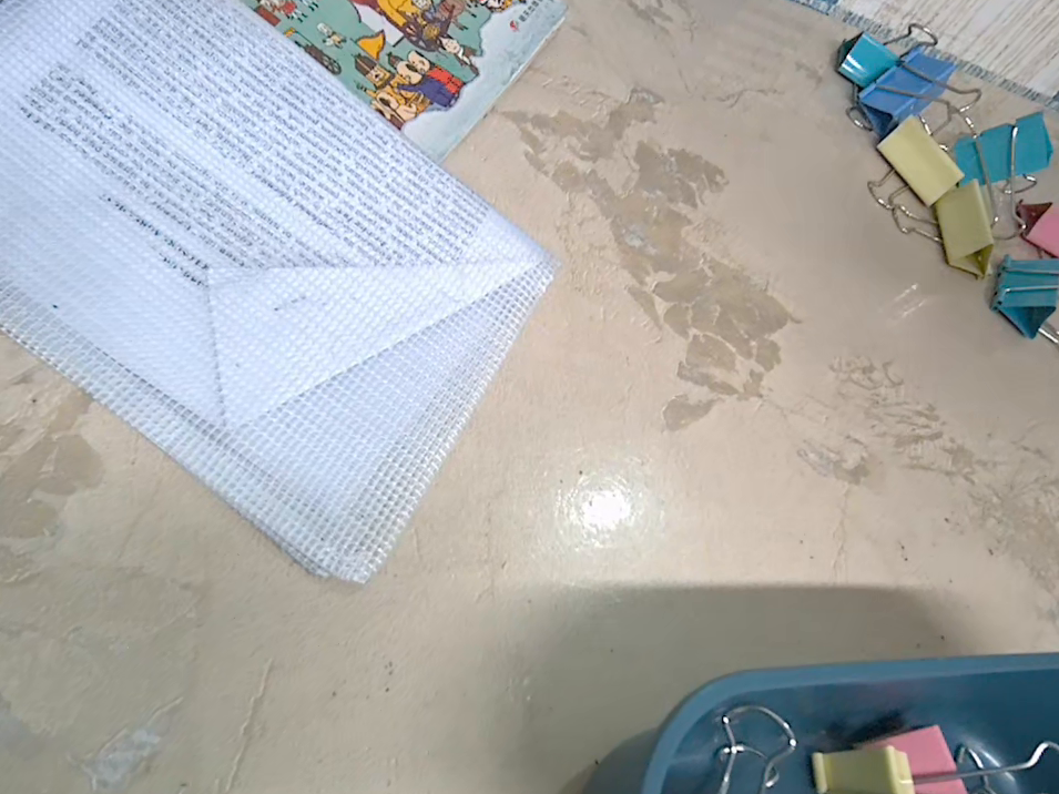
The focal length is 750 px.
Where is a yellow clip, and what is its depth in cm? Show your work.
Position in the image: (914, 153)
Edge pixels: (894, 128), (948, 191)
Apparent span = √((948 − 894)² + (191 − 128)²) = 83 px
True span ≈ 5.2 cm
Depth = focal length × true span / apparent span = 750 × 5.2 / 83 = 47.0 cm
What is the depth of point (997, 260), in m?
0.500
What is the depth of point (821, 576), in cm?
32.7
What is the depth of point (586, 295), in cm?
33.5
